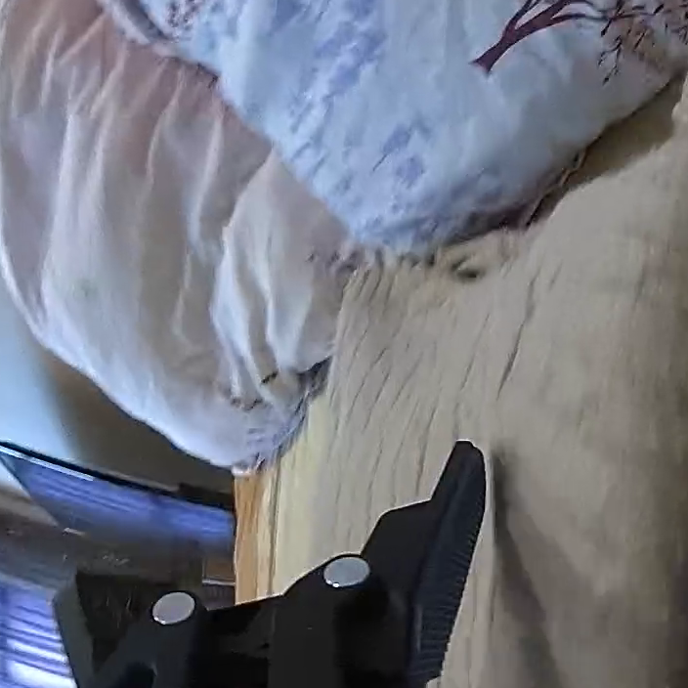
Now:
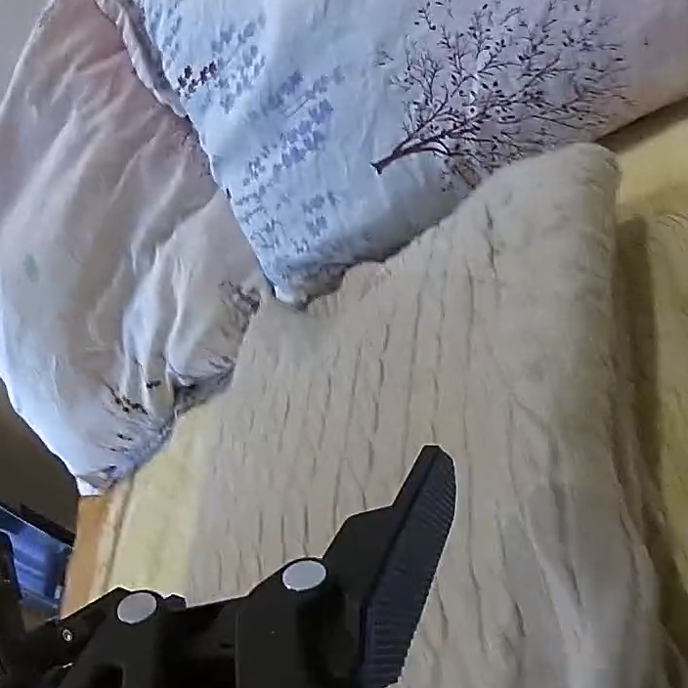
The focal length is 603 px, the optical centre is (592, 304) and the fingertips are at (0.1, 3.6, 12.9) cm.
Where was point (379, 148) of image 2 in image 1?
[477, 32]
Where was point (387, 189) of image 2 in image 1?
[508, 95]
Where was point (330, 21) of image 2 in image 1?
out of view
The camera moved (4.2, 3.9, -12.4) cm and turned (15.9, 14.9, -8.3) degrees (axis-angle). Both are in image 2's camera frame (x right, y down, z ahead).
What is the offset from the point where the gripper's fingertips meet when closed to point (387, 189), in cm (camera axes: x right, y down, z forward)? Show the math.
Same point in image 1: (508, 95)
Lens distortion: small
Without the rotation = (508, 95) rotated by (-15.9, -14.9, 8.3) degrees = (368, 242)
Shift in y = 242 - 189 = 53 px
Pixels from centre = 242 - 304 = -62 px
Depth = (focal length · move down - pixels from centre · move ahead) / shift = (603 · 3.9 - (-62) · (-12.4)) / 53 = (2351.7 - 768.8) / 53 = 1582.9 / 53 = 29.9 cm
Right of the camera ≈ -10.7 cm
Down from the camera ≈ -6.0 cm
From the fingertips = (right, down, depth) - fingertips = (-10.7, -6.0, 29.9) - (0.1, 3.6, 12.9) = (-10.8, -9.6, 17.0) cm
Between the fingers? no
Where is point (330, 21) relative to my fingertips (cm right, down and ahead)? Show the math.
Same point in image 1: out of view, so can't triangulate
Depth by eye ≈ 25.1 cm
Right of the camera ≈ -12.8 cm
Down from the camera ≈ -13.8 cm
From the fingertips = (right, down, depth) - fingertips = (-12.8, -13.8, 25.1) - (0.1, 3.6, 12.9) = (-12.9, -17.4, 12.2) cm
Between the fingers? no
